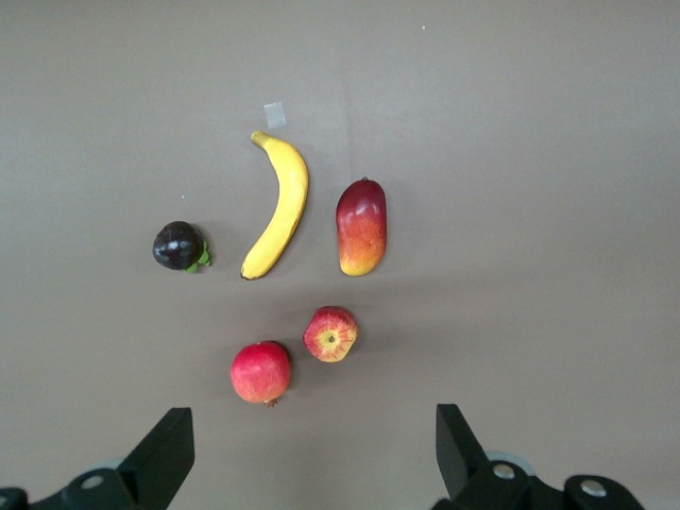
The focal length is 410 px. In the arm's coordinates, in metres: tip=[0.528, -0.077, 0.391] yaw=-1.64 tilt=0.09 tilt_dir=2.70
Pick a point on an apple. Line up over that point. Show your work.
Apple: pixel (329, 334)
Going straight down, the gripper lands at: (344, 260)
Gap right in the picture ≈ -0.019 m
Gap up in the picture ≈ -0.090 m
Picture right, in the arm's axes = (cos(yaw), sin(yaw)) = (cos(-1.64), sin(-1.64)) = (-0.069, -0.998)
Picture up, in the arm's axes = (-sin(yaw), cos(yaw)) = (0.998, -0.069)
Move = gap right × picture right + gap up × picture up = -0.019 × (-0.069, -0.998) + (-0.090) × (0.998, -0.069) = (-0.089, 0.025) m
Target = tip + move = (0.528, -0.077) + (-0.089, 0.025) = (0.439, -0.052) m
Distance to move = √((-0.089)² + 0.025²) = 0.092 m
Lined up before moving (within 0.02 m)? 0.092 ≥ 0.02, so no
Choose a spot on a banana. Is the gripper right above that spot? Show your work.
Banana: pixel (283, 202)
Going straight down, the gripper lands at: (344, 260)
Gap right in the picture ≈ -0.075 m
Gap up in the picture ≈ 0.074 m
Picture right, in the arm's axes = (cos(yaw), sin(yaw)) = (cos(-1.64), sin(-1.64)) = (-0.069, -0.998)
Picture up, in the arm's axes = (-sin(yaw), cos(yaw)) = (0.998, -0.069)
Move = gap right × picture right + gap up × picture up = -0.075 × (-0.069, -0.998) + 0.074 × (0.998, -0.069) = (0.079, 0.070) m
Target = tip + move = (0.528, -0.077) + (0.079, 0.070) = (0.607, -0.007) m
Distance to move = √(0.079² + 0.070²) = 0.106 m
Lined up (within 0.02 m)? 0.106 ≥ 0.02, so no
